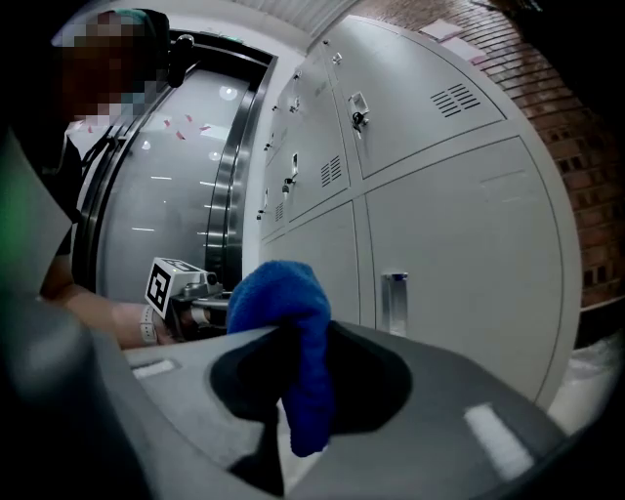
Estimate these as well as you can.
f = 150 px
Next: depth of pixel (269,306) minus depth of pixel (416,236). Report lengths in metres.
My estimate is -0.100 metres.
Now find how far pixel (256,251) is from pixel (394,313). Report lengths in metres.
Around 0.692 metres, point to point.
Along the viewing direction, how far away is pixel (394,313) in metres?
Its depth is about 0.198 metres.
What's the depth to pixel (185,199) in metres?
About 0.660 metres from the camera.
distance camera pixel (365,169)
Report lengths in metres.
Around 0.260 metres.
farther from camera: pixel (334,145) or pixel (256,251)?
Probably pixel (256,251).
